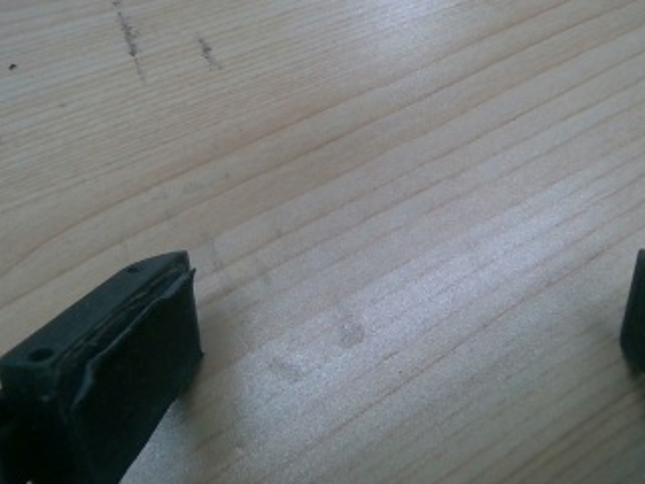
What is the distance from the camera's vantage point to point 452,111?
0.123 meters

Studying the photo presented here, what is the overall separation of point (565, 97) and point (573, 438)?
0.306 ft

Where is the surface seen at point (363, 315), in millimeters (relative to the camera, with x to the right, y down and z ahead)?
(10, 17, 99)

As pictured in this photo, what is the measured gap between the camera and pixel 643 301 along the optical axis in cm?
7.6

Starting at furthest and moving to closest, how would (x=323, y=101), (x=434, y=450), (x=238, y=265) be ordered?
1. (x=323, y=101)
2. (x=238, y=265)
3. (x=434, y=450)

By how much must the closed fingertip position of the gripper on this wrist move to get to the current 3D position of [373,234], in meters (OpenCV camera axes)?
(-0.008, -0.008, -0.003)

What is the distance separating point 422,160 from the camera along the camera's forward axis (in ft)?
0.382

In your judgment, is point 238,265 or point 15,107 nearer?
point 238,265

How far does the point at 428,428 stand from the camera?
88 mm

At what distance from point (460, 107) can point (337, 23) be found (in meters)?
0.052

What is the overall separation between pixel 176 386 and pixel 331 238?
1.90 inches

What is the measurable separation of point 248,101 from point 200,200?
0.114 feet

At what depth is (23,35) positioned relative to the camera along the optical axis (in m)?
0.150

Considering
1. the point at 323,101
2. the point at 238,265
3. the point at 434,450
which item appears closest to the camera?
the point at 434,450

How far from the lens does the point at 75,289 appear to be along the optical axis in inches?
4.27

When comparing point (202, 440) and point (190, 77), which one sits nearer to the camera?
point (202, 440)

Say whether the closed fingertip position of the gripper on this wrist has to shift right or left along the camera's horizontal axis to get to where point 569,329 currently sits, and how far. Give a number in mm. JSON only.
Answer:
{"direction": "right", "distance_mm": 35}

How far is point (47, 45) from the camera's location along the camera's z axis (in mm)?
147

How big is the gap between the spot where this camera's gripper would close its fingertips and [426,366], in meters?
0.027

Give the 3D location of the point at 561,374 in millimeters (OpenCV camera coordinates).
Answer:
(52, 29, 90)

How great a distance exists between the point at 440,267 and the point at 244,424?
0.182ft

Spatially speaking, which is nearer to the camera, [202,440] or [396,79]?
[202,440]

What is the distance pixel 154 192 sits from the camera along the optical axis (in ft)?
0.390

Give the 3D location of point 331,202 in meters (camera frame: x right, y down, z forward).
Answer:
(0.003, -0.010, 0.113)

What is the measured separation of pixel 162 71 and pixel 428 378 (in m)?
0.118

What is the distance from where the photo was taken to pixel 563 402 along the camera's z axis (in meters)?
0.087

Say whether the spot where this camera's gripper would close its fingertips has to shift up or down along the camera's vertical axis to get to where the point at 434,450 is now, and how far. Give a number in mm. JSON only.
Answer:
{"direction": "down", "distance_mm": 36}
